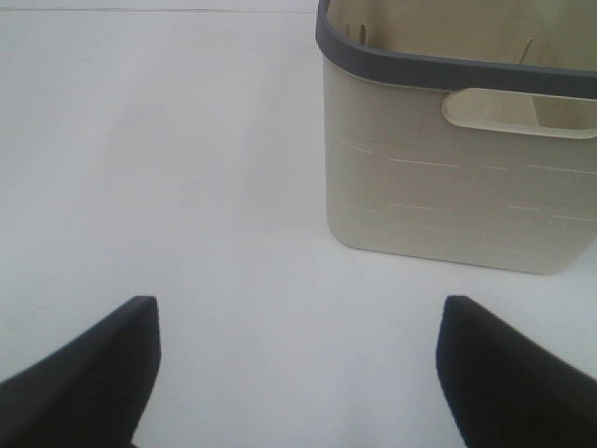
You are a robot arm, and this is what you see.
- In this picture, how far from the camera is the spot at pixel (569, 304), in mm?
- Around 387 mm.
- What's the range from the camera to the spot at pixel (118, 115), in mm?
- Around 540 mm.
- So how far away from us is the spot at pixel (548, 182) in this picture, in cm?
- Around 30.6 cm.
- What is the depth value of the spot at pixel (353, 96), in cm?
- Around 27.9 cm.
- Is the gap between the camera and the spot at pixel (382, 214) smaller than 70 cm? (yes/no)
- Yes.
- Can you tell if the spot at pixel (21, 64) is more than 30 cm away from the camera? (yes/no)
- Yes.
